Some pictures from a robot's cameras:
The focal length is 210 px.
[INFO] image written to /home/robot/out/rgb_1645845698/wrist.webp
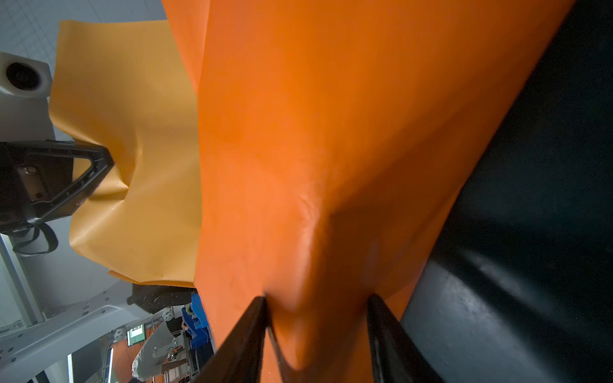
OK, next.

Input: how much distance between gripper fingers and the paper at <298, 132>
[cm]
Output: About 7.4 centimeters.
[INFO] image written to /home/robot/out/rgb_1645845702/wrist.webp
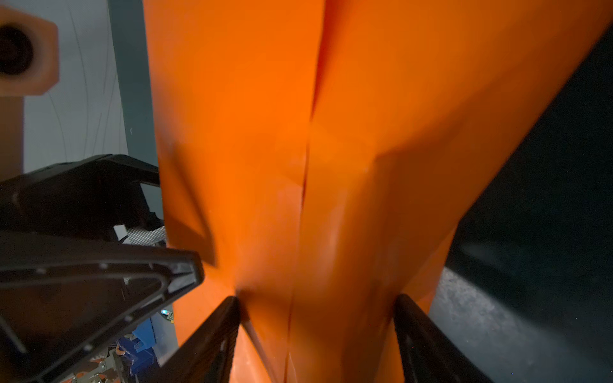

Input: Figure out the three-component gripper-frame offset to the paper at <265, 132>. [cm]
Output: It's 1.3 centimeters left, 7.2 centimeters up and 0.0 centimeters back.
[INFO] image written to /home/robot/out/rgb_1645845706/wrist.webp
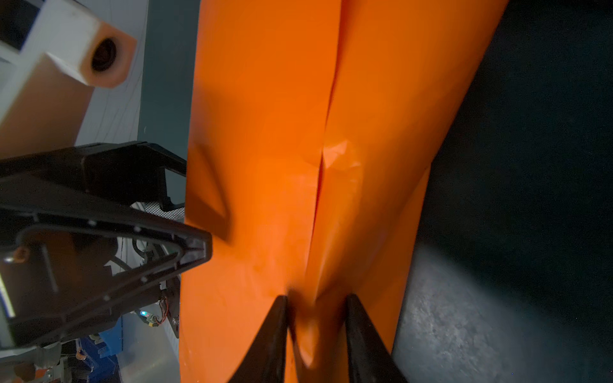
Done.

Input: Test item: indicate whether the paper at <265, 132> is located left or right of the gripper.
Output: Confirmed: left.
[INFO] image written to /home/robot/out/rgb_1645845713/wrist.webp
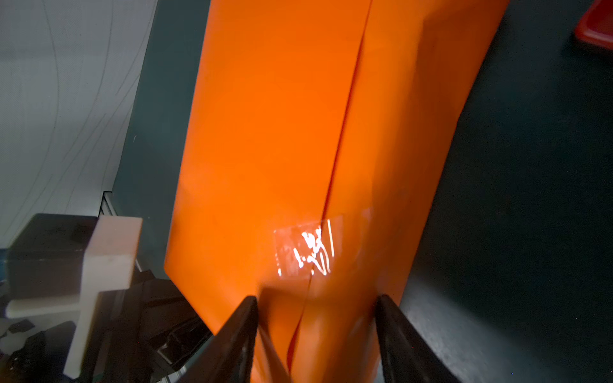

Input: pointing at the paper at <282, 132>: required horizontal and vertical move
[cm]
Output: 1.2 centimeters left and 6.5 centimeters up, roughly.
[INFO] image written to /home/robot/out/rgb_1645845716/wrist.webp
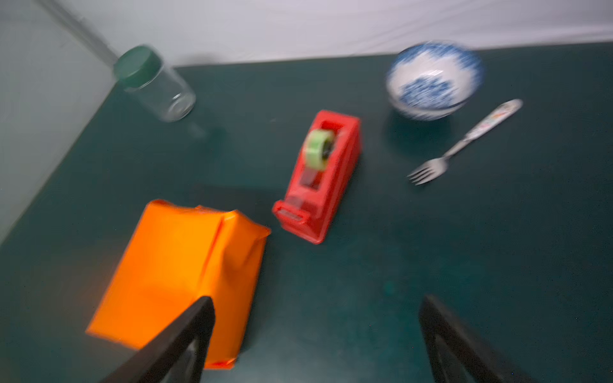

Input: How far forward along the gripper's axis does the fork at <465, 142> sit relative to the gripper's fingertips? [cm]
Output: It's 22.0 centimeters.
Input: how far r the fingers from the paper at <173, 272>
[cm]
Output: 20.0 centimeters, roughly.
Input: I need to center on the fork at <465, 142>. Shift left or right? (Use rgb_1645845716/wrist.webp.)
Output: right
